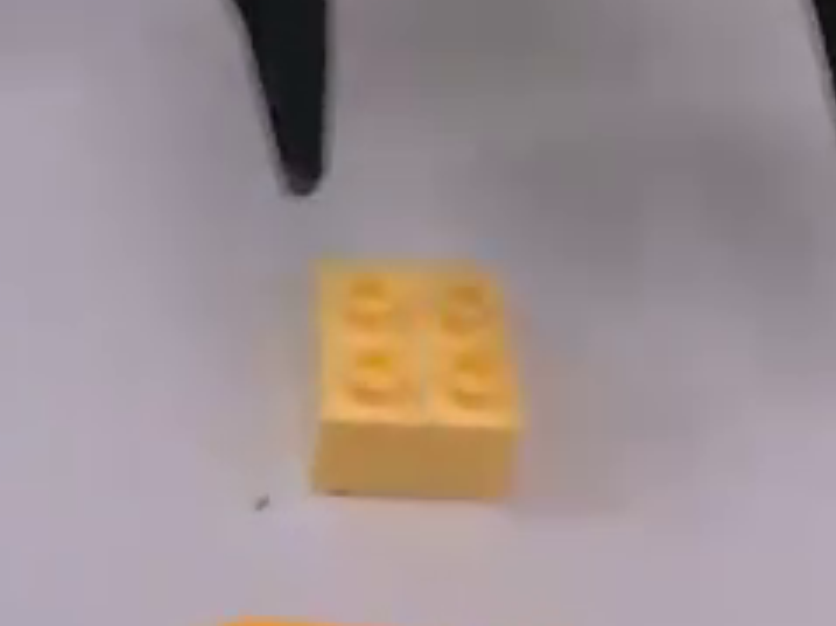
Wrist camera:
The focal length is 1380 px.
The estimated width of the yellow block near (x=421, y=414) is 31 mm.
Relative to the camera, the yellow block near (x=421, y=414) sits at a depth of 215 mm.
